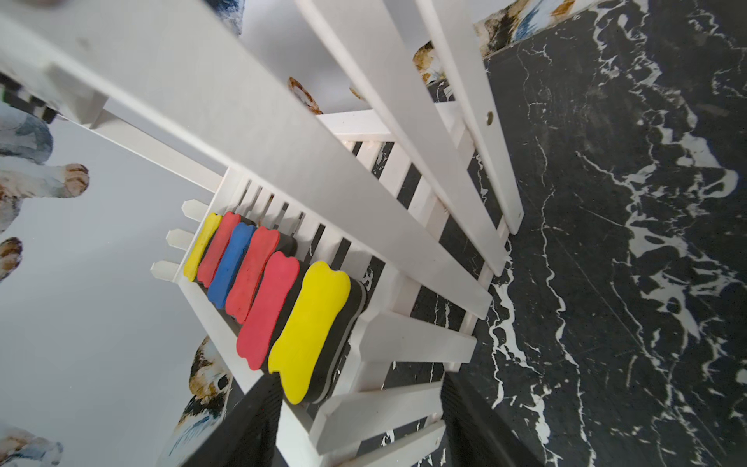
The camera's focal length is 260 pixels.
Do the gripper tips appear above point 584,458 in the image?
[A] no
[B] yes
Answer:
[B]
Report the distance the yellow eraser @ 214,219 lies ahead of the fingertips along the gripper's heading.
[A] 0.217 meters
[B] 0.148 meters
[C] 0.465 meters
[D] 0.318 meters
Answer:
[A]
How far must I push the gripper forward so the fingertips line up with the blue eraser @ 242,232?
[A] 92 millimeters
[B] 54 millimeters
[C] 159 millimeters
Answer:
[C]
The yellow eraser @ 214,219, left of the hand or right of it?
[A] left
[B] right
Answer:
[A]
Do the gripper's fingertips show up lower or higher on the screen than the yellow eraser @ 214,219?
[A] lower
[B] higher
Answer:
[A]
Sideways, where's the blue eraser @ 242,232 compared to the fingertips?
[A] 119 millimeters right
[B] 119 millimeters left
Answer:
[B]
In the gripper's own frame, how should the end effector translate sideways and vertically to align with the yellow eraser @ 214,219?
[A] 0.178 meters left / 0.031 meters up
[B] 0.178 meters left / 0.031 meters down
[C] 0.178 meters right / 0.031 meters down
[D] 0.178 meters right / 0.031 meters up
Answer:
[B]
